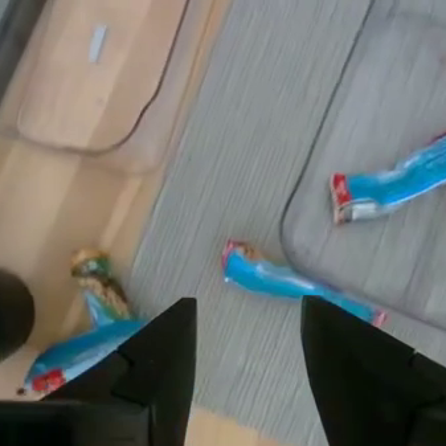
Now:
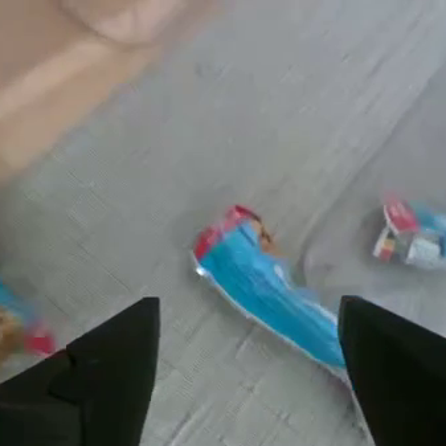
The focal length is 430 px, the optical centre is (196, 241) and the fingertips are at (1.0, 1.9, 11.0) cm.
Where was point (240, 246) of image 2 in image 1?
[236, 263]
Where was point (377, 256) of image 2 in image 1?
[336, 221]
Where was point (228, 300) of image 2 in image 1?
[247, 290]
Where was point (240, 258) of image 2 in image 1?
[239, 269]
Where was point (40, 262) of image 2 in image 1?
[152, 305]
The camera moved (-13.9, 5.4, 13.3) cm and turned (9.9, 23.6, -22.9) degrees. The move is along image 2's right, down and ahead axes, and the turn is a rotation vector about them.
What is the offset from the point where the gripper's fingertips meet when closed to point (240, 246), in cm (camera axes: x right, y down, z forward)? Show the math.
Same point in image 1: (236, 263)
Lens distortion: small
Corrected for the turn = (236, 263) rotated by (-9.9, -23.6, 22.9) degrees = (28, 319)
Disparity in x = 28 - 240 = -212 px
Pixels from centre = 28 - 196 = -168 px
Depth = (focal length · move right - pixels from centre · move ahead) / disparity = (430 · (-13.9) - (-168) · 13.3) / (-212) = (-5977 - (-2234.4)) / (-212) = -3742.6 / (-212) = 17.7 cm
Right of the camera = (x - centre x) · depth / focal length = (240 - 196) · 17.7 / 430 = 1.8 cm
Down from the camera = (y - centre y) · depth / focal length = (246 - 241) · 17.7 / 430 = 0.2 cm
From the fingertips = (right, down, depth) - fingertips = (1.8, 0.2, 17.7) - (1.0, 1.9, 11.0) = (0.8, -1.7, 6.7) cm
Is that point where the fingertips would close? no
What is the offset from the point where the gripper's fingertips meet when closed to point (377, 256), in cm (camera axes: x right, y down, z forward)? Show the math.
Same point in image 1: (336, 221)
Lens distortion: small
Corrected for the turn = (336, 221) rotated by (-9.9, -23.6, 22.9) degrees = (141, 314)
Disparity in x = 141 - 377 = -236 px
Pixels from centre = 141 - 196 = -55 px
Depth = (focal length · move right - pixels from centre · move ahead) / disparity = (430 · (-13.9) - (-55) · 13.3) / (-236) = (-5977 - (-731.5)) / (-236) = -5245.5 / (-236) = 22.2 cm
Right of the camera = (x - centre x) · depth / focal length = (377 - 196) · 22.2 / 430 = 9.3 cm
Down from the camera = (y - centre y) · depth / focal length = (256 - 241) · 22.2 / 430 = 0.8 cm
From the fingertips = (right, down, depth) - fingertips = (9.3, 0.8, 22.2) - (1.0, 1.9, 11.0) = (8.3, -1.1, 11.2) cm
Is that point where the fingertips would close? no
